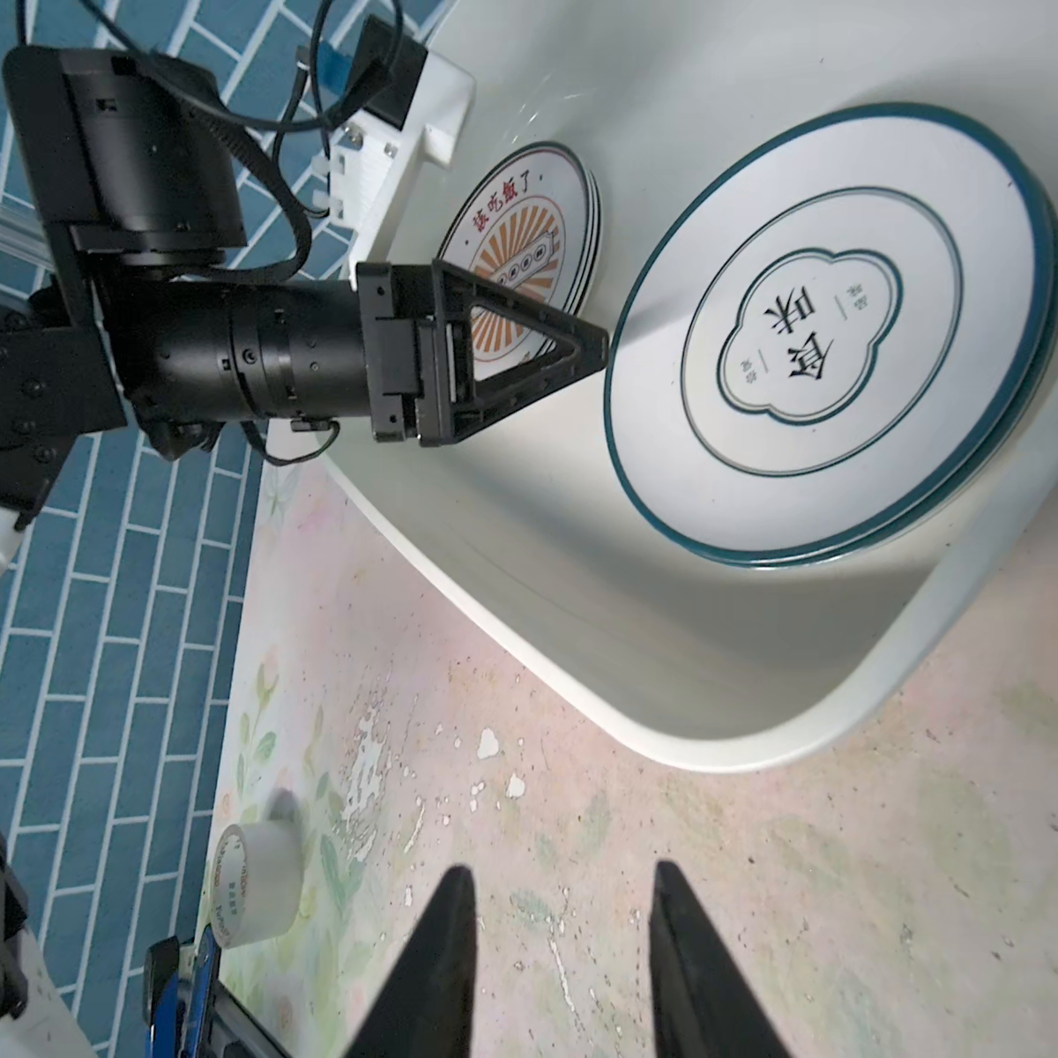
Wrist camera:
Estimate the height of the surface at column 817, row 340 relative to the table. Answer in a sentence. It's 0.8 inches up.
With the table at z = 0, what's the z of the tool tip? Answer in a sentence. I'd estimate 7.5 inches.
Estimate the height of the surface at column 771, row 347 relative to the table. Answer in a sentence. Its height is 0.9 inches.
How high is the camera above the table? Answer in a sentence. It's 10.5 inches up.
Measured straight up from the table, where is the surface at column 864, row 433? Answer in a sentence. It's 0.7 inches up.
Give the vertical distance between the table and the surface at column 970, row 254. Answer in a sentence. Its height is 1.0 inches.
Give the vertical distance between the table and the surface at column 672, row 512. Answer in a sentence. It's 1.1 inches up.
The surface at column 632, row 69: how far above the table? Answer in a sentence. Its height is 0.6 inches.
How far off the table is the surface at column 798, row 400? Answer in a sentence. Its height is 0.8 inches.
